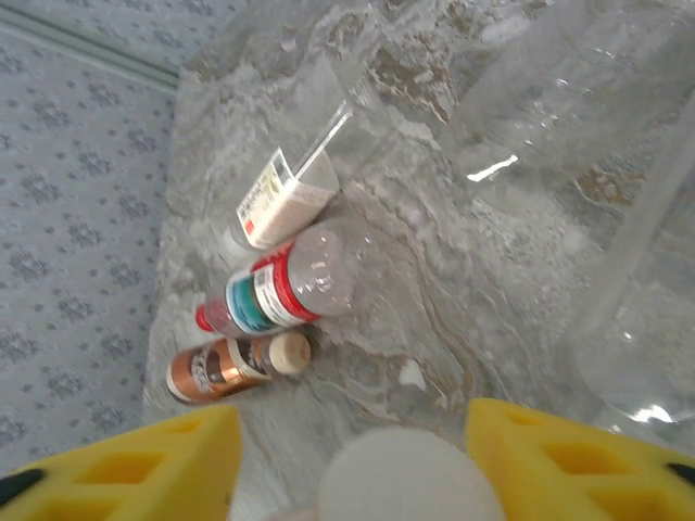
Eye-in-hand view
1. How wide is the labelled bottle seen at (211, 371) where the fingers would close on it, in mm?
45 millimeters.
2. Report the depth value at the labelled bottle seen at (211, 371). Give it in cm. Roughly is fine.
37 centimeters.
